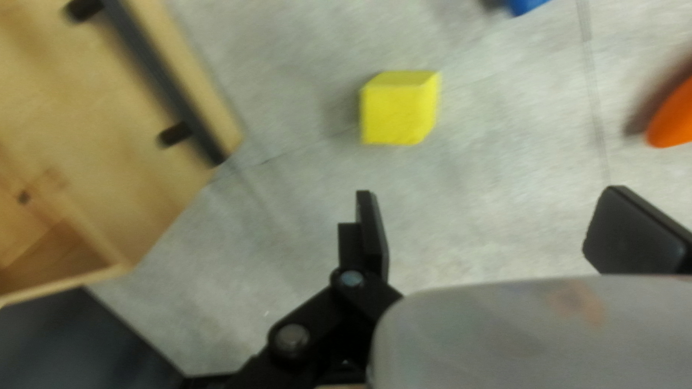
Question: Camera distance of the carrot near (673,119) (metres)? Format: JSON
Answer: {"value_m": 0.221}

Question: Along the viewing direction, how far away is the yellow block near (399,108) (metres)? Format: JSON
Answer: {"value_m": 0.247}

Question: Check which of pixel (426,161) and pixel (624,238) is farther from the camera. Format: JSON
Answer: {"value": "pixel (426,161)"}

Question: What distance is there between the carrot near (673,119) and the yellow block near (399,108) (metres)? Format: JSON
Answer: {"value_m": 0.155}

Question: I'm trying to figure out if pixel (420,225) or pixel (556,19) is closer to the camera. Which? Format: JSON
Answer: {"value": "pixel (556,19)"}

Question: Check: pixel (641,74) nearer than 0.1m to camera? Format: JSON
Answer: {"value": false}

